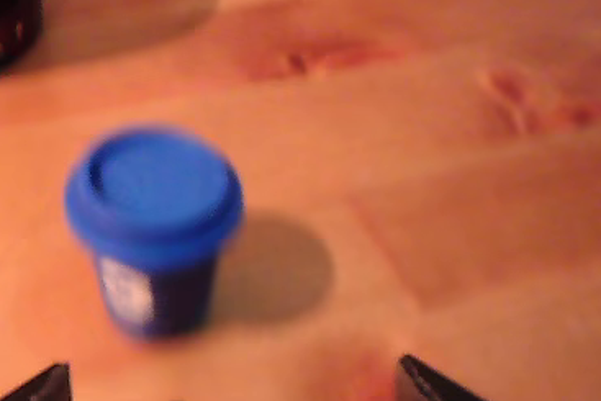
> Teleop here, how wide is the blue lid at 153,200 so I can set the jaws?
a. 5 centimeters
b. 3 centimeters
b
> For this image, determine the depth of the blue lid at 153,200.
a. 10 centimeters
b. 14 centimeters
b
